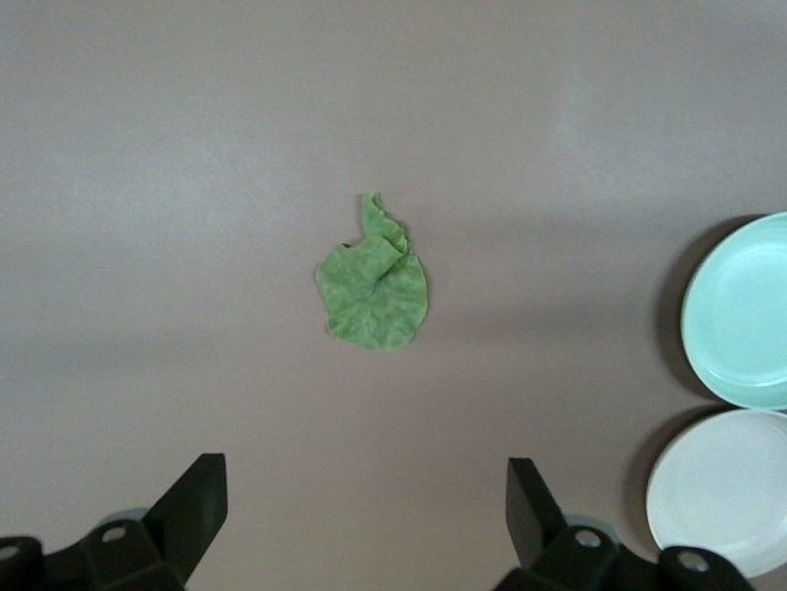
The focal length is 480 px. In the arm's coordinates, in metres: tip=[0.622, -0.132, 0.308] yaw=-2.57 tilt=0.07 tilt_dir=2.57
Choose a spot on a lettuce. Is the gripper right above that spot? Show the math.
Lettuce: pixel (374, 288)
Going straight down, the gripper lands at: (377, 315)
Offset right in the image ≈ -0.002 m
Offset up in the image ≈ 0.027 m
Image right, in the arm's axes = (cos(yaw), sin(yaw)) = (cos(-2.57), sin(-2.57)) = (-0.841, -0.541)
Image up, in the arm's axes = (-sin(yaw), cos(yaw)) = (0.541, -0.841)
Move = offset right × image right + offset up × image up = -0.002 × (-0.841, -0.541) + 0.027 × (0.541, -0.841) = (0.016, -0.022) m
New position = tip + move = (0.622, -0.132) + (0.016, -0.022) = (0.638, -0.154) m
Distance to move = √(0.016² + (-0.022)²) = 0.027 m
Lined up (within 0.02 m)? 0.027 ≥ 0.02, so no
